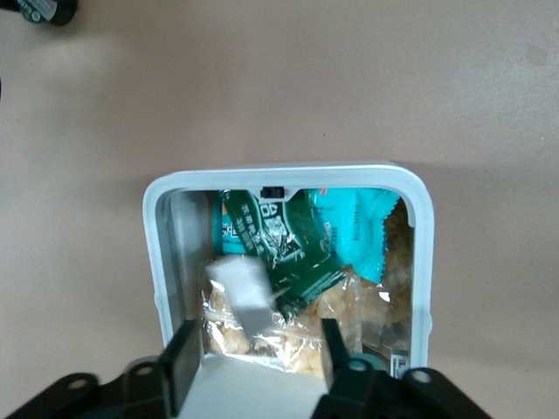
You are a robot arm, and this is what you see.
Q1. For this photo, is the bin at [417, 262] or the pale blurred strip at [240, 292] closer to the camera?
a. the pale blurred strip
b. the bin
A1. b.

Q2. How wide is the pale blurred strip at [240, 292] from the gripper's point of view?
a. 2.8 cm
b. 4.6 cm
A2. a.

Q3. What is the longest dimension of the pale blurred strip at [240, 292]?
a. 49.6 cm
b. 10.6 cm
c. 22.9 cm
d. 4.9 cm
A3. d.

